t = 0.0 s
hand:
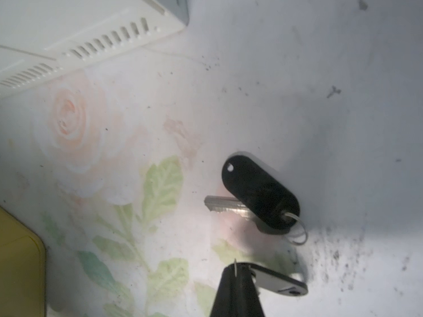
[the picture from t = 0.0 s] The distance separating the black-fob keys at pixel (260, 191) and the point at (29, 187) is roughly 222 mm.
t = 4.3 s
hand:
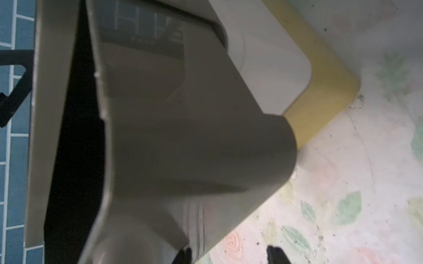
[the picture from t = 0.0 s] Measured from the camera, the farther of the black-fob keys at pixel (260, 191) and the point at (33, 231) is the point at (33, 231).
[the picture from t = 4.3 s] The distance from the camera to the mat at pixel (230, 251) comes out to 333 mm.
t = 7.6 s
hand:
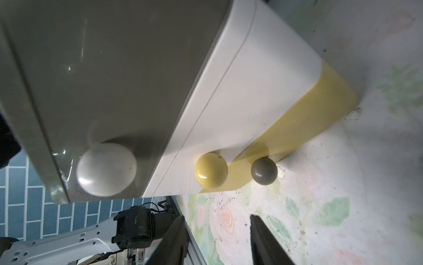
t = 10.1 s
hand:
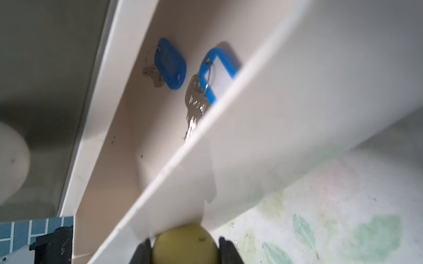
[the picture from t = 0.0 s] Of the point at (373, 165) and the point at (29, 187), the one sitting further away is the point at (29, 187).
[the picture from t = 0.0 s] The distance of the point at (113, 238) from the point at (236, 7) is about 176 mm.
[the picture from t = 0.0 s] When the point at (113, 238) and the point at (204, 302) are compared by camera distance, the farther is the point at (113, 238).
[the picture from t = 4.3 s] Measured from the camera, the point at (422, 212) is 168 mm away.
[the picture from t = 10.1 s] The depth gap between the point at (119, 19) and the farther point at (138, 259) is 22 mm.
